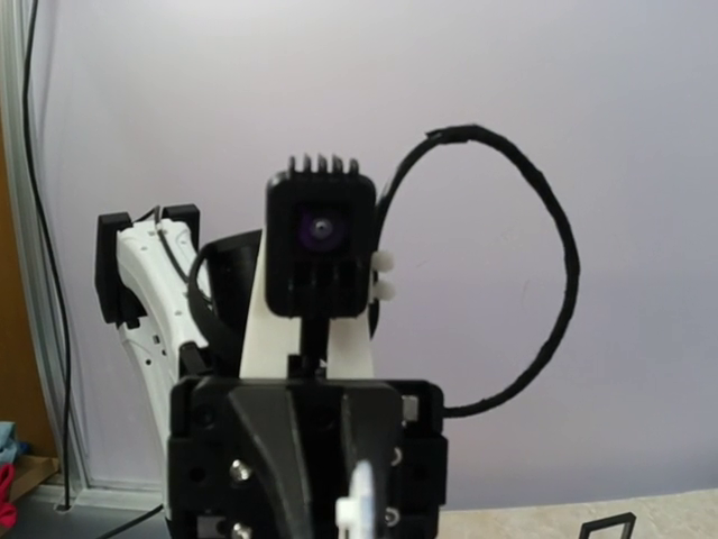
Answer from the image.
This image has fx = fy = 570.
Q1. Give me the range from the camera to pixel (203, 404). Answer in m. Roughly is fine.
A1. It's roughly 0.18 meters from the lens.

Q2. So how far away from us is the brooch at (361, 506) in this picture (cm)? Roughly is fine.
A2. 14 centimeters, roughly.

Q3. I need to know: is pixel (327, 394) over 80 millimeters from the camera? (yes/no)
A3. yes

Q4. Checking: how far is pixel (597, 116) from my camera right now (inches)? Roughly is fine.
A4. It's 25 inches away.

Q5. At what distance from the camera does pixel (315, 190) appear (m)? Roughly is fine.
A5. Depth: 0.18 meters.

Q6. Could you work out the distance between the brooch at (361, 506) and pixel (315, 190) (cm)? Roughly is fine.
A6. I get 9 centimeters.

